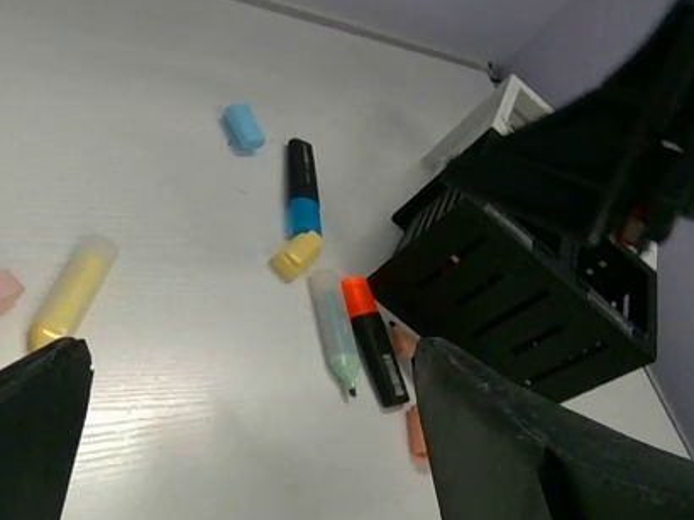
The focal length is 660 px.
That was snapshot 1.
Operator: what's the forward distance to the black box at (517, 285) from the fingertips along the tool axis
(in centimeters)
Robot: Around 21.9 centimetres to go.
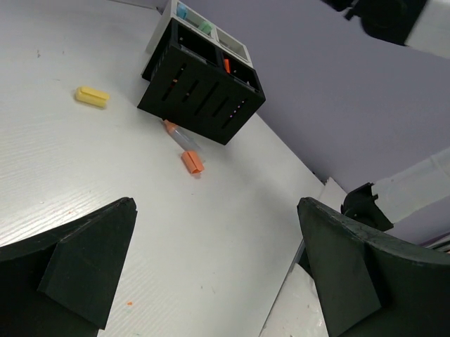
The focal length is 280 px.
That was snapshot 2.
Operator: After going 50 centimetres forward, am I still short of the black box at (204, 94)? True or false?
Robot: False.
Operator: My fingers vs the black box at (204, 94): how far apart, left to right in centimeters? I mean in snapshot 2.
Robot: Best guess: 3.1 centimetres left.
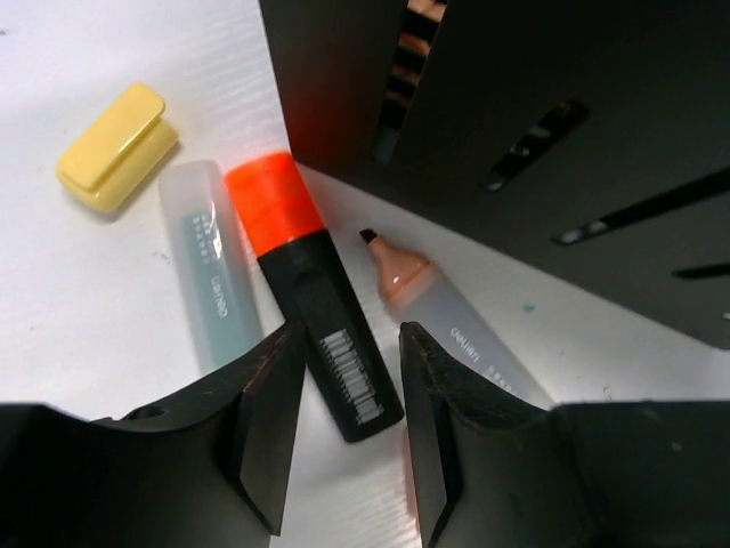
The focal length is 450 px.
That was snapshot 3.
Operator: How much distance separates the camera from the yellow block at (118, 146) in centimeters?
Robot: About 15.1 centimetres from the camera.
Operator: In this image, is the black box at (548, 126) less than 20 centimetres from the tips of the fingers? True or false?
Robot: True.
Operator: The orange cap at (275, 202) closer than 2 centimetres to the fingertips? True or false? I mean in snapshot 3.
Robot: False.
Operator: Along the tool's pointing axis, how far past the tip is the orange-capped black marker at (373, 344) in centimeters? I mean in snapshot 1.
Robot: Approx. 19.7 centimetres.
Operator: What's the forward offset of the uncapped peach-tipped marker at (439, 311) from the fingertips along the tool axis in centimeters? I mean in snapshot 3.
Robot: Around 1.1 centimetres forward.
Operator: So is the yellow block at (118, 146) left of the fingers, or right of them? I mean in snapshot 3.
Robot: Left, that's it.
